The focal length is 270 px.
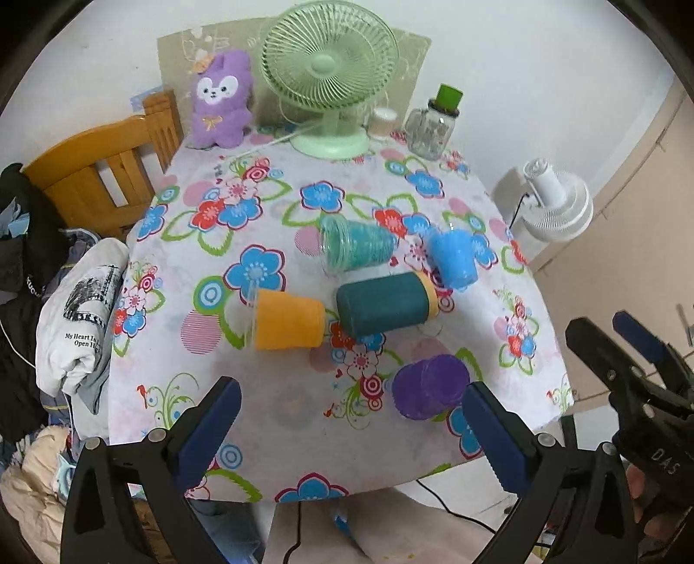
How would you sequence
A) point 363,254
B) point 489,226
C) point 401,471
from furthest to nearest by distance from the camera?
point 489,226 → point 363,254 → point 401,471

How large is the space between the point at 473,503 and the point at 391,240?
4.154 ft

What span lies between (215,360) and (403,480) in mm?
258

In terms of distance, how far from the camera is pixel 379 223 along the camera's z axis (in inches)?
16.20

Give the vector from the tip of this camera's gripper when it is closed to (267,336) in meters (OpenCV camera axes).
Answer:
(-0.079, -0.002, 0.118)

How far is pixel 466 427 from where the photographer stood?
288 mm

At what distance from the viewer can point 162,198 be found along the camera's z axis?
0.371 meters

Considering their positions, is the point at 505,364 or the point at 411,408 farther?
the point at 505,364

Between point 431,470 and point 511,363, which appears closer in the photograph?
point 431,470

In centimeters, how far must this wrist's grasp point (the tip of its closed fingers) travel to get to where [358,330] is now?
15.6

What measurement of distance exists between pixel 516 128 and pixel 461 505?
1496mm

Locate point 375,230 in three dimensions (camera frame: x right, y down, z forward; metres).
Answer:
(0.033, -0.091, 0.329)

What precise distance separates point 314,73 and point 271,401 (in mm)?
447

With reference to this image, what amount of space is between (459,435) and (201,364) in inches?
12.83

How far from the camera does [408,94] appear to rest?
0.493 meters

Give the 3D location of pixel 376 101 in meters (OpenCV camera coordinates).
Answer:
(0.066, -0.487, 0.509)

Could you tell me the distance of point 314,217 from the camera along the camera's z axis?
39.6cm

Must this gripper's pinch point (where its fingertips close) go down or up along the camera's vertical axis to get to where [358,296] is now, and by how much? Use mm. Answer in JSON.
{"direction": "up", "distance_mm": 41}

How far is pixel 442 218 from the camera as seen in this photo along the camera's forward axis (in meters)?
0.448

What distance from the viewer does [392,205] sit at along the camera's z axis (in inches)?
17.22

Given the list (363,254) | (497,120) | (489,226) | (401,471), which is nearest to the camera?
(401,471)

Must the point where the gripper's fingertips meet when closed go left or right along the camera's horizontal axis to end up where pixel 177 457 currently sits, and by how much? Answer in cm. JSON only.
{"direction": "left", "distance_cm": 5.2}

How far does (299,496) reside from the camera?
22.7 cm

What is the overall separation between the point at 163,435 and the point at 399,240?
39.0 centimetres

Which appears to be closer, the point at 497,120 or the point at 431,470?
the point at 431,470

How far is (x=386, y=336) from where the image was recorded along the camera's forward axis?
328 millimetres

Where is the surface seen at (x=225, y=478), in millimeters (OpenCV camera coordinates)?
(-135, 191, 220)
